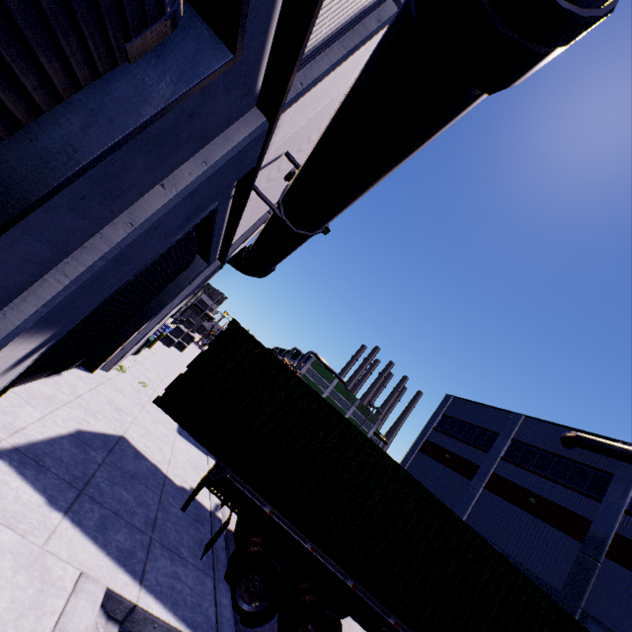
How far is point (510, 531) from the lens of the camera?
21562mm

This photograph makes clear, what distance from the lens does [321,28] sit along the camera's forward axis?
123 inches

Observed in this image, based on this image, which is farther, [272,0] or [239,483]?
[239,483]

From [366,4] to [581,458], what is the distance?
93.5ft

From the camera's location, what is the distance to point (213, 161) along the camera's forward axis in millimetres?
3195

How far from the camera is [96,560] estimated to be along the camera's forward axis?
3768 mm

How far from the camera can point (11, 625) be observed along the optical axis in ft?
8.63

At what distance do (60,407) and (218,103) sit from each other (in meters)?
6.34

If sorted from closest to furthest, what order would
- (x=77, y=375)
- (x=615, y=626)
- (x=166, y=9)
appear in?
(x=166, y=9), (x=77, y=375), (x=615, y=626)

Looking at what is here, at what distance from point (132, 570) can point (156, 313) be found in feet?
21.7

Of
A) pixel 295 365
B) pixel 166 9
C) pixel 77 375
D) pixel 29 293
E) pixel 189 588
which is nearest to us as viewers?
pixel 166 9

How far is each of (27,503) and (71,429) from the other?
221 cm

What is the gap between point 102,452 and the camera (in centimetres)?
578

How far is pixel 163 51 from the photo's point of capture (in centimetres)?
210

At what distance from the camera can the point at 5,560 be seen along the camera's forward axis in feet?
9.91

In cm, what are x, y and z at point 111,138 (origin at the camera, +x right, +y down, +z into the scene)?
(-129, -111, 198)

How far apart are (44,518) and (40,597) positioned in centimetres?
100

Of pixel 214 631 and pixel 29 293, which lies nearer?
pixel 29 293

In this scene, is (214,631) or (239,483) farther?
(239,483)

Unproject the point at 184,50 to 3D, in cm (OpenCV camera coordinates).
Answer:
(-90, -180, 215)

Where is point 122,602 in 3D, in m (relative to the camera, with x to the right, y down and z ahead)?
(-2.22, 3.29, 3.63)

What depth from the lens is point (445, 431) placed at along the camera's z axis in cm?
3191

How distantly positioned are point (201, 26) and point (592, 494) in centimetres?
2852
